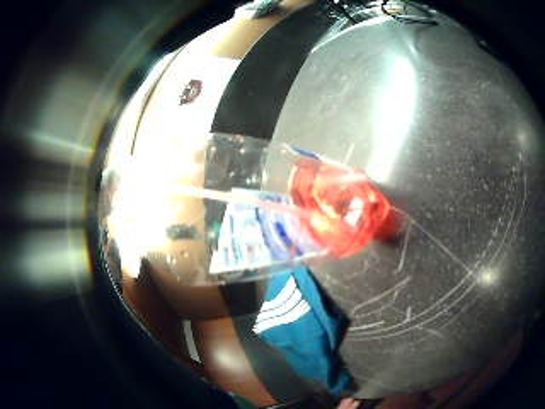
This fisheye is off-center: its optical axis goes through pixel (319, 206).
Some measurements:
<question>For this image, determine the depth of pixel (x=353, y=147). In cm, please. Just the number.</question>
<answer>15.2</answer>
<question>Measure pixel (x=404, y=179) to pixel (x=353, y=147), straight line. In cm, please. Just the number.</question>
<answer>7.3</answer>
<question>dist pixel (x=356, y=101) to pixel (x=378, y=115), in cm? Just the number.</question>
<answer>4.5</answer>
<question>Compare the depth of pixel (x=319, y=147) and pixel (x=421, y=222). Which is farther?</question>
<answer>pixel (x=319, y=147)</answer>
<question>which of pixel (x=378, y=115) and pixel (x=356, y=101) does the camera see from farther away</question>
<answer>pixel (x=356, y=101)</answer>
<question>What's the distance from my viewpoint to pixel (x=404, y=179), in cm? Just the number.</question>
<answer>10.7</answer>
